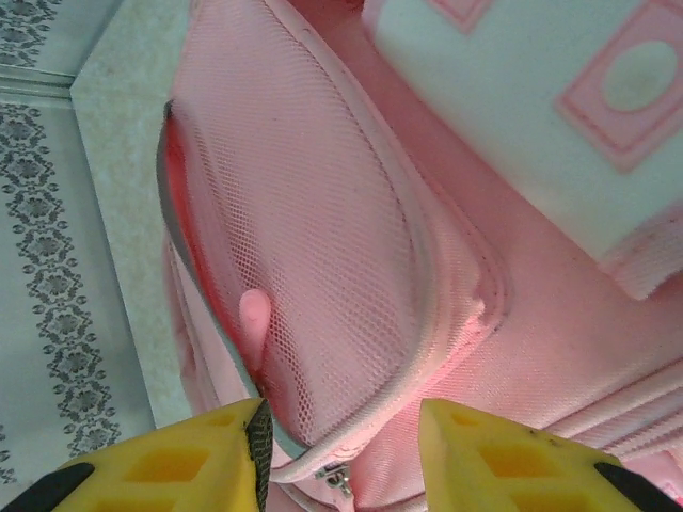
> how far away is the spot at pixel <120, 206> from the camera in this shot
[A] 59 cm
[B] 29 cm
[C] 14 cm
A
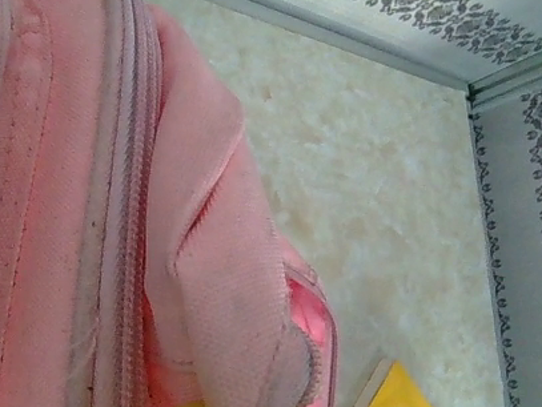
> how far away is the spot at pixel <488, 403> from the camera in this shot
[A] 138 cm
[B] 68 cm
B
